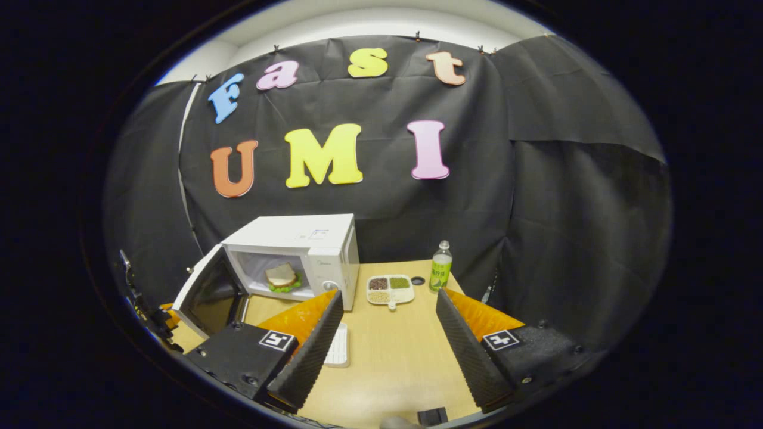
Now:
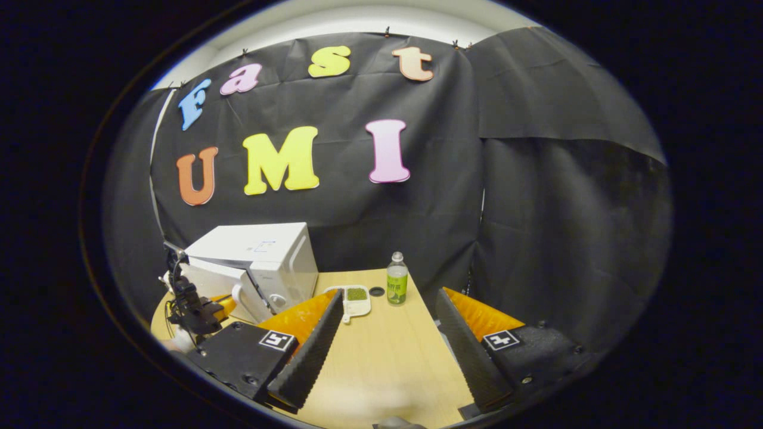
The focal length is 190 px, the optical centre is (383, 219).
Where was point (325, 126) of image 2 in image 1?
[368, 124]
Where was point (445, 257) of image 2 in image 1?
[477, 252]
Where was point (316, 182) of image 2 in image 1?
[360, 177]
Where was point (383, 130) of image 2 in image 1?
[424, 130]
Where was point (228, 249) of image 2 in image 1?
[281, 236]
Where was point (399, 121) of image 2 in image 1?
[438, 122]
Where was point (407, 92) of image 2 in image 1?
[443, 95]
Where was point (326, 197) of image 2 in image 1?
[369, 191]
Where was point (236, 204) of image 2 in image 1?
[277, 196]
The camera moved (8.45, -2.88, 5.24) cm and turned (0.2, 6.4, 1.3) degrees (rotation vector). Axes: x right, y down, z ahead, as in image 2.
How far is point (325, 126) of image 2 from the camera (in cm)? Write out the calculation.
Same point in image 1: (368, 124)
Lens distortion: too large to triangulate
Depth by eye ≈ 69.7 cm
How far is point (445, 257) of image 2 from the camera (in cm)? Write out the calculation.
Same point in image 1: (477, 252)
Lens distortion: too large to triangulate
Depth by eye ≈ 93.7 cm
